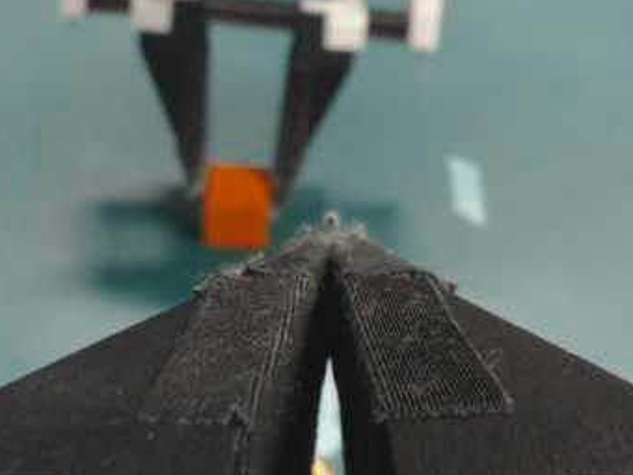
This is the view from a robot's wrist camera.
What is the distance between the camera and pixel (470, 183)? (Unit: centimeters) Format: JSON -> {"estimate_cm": 44.5}
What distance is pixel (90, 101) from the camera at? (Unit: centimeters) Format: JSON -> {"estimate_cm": 46.7}
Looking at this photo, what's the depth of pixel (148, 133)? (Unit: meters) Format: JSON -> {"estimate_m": 0.455}
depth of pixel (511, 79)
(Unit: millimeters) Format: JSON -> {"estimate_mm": 489}
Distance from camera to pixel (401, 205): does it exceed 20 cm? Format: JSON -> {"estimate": true}
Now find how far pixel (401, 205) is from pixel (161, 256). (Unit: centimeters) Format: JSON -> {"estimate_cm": 9.0}
